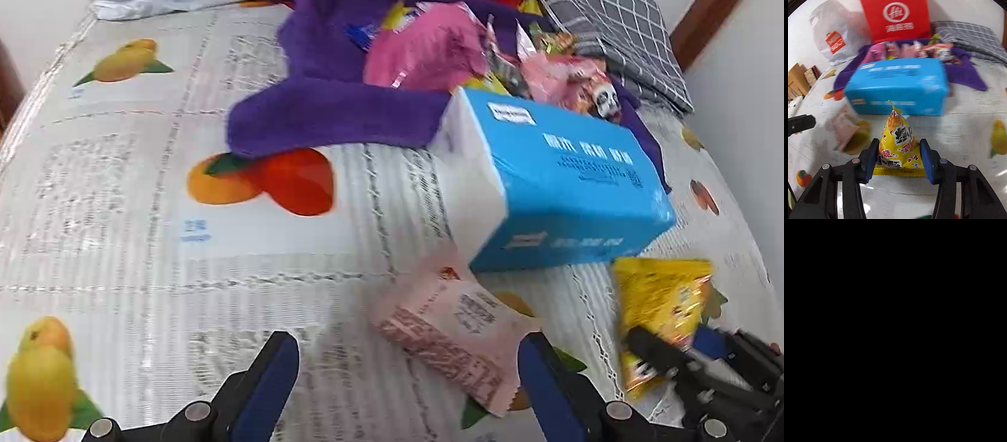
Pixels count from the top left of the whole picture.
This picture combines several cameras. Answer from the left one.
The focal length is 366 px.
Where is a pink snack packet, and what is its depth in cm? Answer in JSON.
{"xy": [452, 335], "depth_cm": 15.8}
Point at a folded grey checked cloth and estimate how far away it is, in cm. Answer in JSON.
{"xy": [612, 25], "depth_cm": 40.7}
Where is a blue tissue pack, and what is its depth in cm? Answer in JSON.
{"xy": [564, 186], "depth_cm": 16.9}
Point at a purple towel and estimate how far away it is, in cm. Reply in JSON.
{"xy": [327, 109], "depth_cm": 19.6}
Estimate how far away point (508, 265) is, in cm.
19.7
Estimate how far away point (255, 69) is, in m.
0.23
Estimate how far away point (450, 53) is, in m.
0.22
